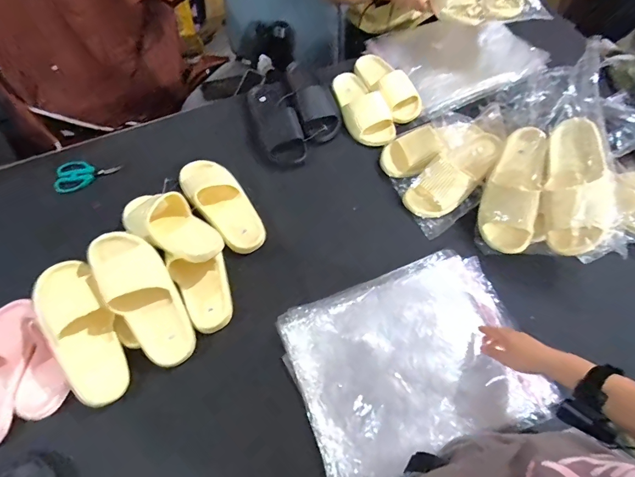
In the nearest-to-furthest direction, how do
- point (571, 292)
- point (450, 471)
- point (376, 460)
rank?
1. point (450, 471)
2. point (376, 460)
3. point (571, 292)

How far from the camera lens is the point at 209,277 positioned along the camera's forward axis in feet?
2.47

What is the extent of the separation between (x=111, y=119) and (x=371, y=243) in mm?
1135

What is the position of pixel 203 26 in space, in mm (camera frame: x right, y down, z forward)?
(-610, -1134, 2066)

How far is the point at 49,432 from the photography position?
0.64 m

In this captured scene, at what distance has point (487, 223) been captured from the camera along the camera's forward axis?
762 millimetres

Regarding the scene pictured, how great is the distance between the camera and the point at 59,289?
26.54 inches

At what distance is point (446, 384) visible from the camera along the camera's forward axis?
64.9 centimetres

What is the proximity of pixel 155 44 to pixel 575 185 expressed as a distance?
1.35m

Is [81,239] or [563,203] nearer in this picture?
[563,203]

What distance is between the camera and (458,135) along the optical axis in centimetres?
83.3

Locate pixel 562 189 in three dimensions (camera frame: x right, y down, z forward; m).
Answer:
(0.449, -0.089, 0.678)

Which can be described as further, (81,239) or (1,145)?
(1,145)

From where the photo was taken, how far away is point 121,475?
2.082 ft

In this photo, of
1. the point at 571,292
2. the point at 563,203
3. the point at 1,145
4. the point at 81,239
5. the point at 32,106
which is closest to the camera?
the point at 563,203

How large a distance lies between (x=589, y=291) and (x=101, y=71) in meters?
1.58

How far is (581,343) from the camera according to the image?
2.661ft

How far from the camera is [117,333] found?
69.5 centimetres

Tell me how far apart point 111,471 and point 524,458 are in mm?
649

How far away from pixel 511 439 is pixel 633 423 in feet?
0.50

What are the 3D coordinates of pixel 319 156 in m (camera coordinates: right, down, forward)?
(0.006, -0.190, 0.882)

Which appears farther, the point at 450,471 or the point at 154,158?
the point at 154,158

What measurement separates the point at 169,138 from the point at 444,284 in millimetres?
738
